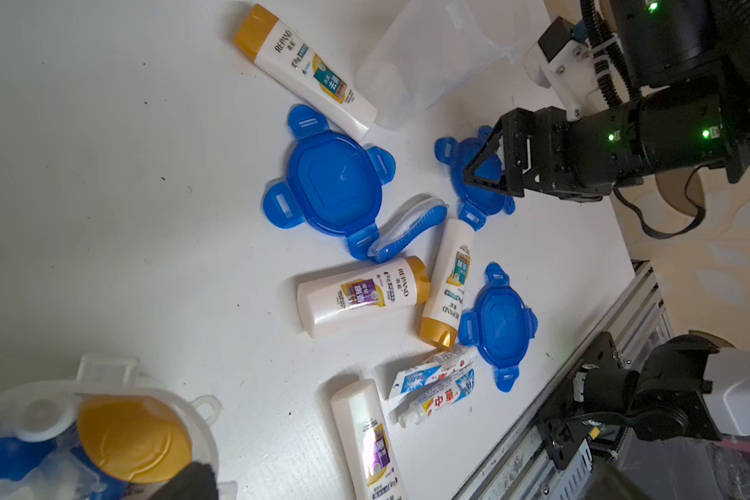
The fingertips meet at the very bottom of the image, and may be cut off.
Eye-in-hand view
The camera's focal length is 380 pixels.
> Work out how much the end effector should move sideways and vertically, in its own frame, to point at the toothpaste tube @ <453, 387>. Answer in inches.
right: 1.9 inches; down: 6.4 inches
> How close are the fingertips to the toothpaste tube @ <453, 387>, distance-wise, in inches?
approx. 10.4 inches
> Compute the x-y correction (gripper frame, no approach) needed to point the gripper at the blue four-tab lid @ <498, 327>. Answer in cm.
right: 10.6 centimetres; down: 14.9 centimetres
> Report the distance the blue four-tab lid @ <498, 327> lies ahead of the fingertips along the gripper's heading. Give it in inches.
approx. 10.8 inches
